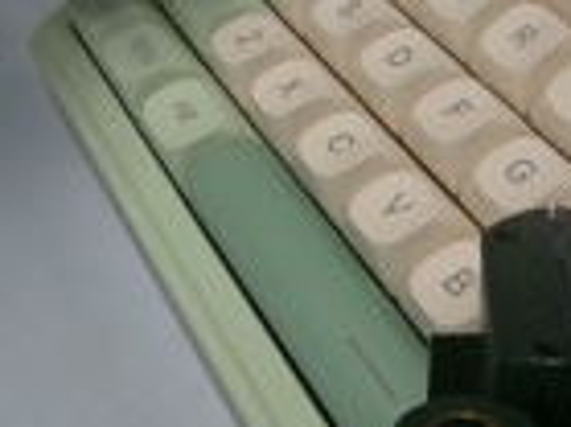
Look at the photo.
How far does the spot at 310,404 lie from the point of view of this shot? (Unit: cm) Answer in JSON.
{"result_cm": 13.6}
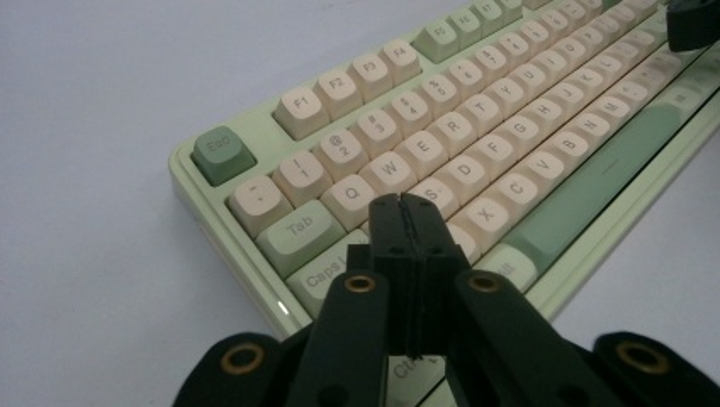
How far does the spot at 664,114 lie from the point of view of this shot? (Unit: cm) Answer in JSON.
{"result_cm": 17.4}
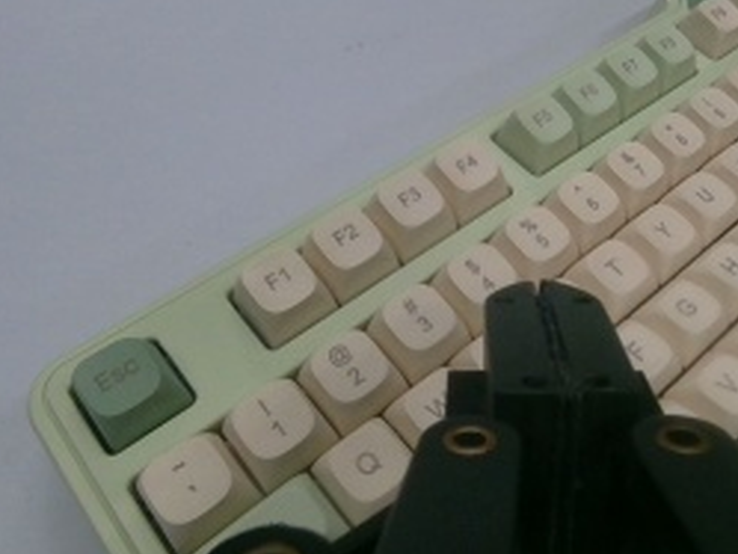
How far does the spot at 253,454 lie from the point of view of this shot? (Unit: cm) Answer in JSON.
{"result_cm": 12.9}
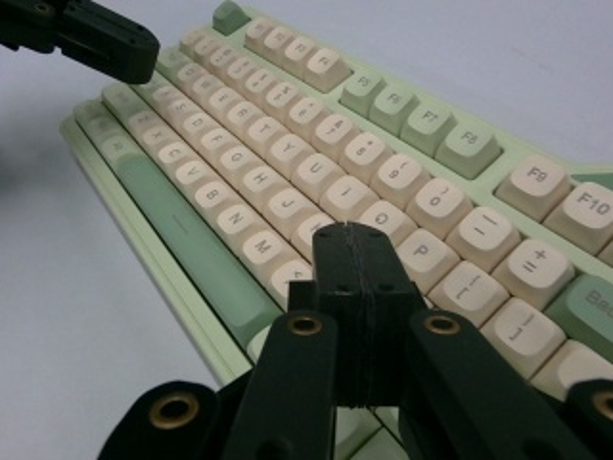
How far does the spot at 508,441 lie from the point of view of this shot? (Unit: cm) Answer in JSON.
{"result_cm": 4.6}
